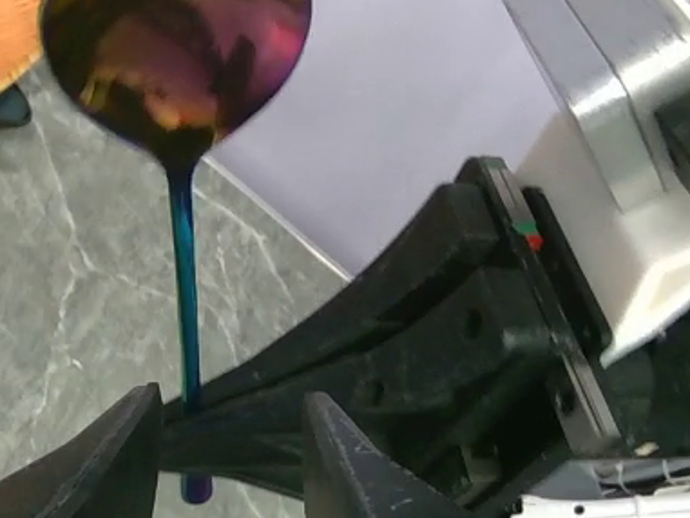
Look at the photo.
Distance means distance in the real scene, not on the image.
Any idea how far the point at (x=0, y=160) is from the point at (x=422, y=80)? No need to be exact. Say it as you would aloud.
Thirty-six centimetres.
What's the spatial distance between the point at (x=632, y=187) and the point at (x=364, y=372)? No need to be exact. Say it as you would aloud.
Eight centimetres.
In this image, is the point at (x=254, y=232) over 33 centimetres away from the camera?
Yes.
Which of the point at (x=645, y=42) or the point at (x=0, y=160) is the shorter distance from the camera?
The point at (x=645, y=42).
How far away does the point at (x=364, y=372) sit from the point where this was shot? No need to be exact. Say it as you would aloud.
Eighteen centimetres.
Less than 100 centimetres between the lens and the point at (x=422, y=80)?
Yes.
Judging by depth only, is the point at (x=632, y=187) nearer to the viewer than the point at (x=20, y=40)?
Yes.
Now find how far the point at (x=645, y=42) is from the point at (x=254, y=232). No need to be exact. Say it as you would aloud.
Fifty-nine centimetres.
